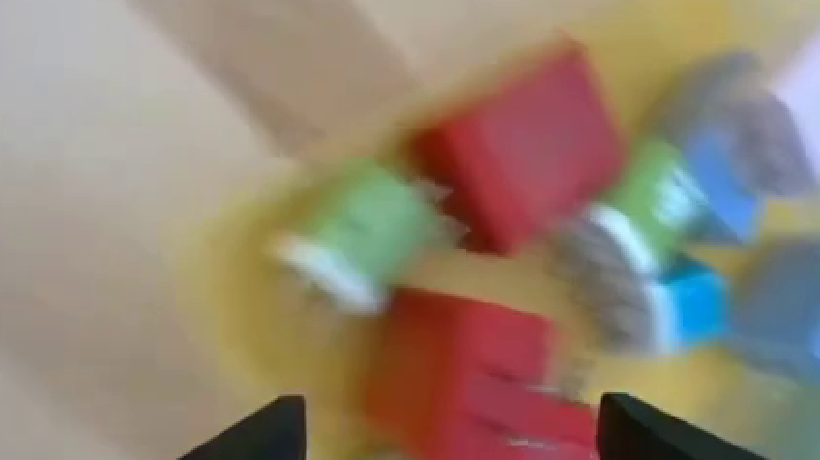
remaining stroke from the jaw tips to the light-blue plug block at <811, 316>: 13.1 cm
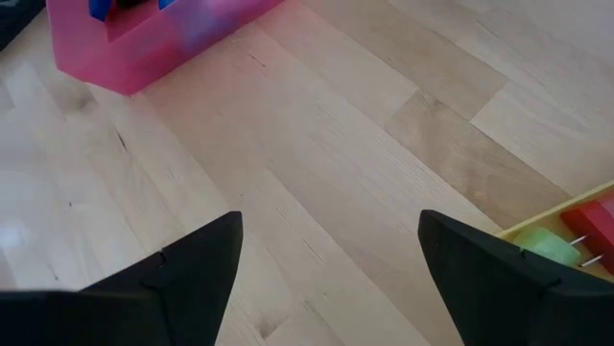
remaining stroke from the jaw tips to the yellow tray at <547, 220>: 9.1 cm
